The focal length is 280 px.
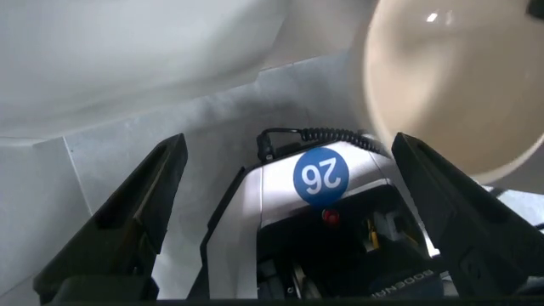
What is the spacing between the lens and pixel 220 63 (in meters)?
0.357

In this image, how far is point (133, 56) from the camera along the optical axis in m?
0.249

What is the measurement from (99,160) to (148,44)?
495 mm

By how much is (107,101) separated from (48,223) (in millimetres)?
305

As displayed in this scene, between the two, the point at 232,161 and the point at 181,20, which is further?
the point at 232,161

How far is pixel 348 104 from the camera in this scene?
0.744m

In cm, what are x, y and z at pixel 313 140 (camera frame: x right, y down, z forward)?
(7.3, -2.8, 48.9)

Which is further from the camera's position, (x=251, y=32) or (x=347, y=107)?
(x=347, y=107)

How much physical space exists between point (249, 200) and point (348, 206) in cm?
17.6

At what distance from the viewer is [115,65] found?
10.10 inches

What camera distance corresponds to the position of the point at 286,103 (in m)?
0.709

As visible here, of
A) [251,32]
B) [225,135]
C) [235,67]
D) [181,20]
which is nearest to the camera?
[181,20]

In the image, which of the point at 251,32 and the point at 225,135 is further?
the point at 225,135

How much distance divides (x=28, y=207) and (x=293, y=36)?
1.884ft

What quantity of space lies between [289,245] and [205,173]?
0.950 feet

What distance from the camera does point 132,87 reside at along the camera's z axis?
341 mm

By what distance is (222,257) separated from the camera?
1.530 feet

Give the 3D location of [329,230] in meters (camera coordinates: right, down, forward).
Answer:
(0.103, 0.132, 0.494)

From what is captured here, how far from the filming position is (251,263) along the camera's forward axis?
1.530 ft

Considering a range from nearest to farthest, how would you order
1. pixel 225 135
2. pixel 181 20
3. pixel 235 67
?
pixel 181 20, pixel 235 67, pixel 225 135

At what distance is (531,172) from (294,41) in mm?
525

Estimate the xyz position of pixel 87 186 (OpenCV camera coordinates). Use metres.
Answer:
(-0.417, 0.067, 0.623)

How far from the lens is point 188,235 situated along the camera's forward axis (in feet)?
2.229
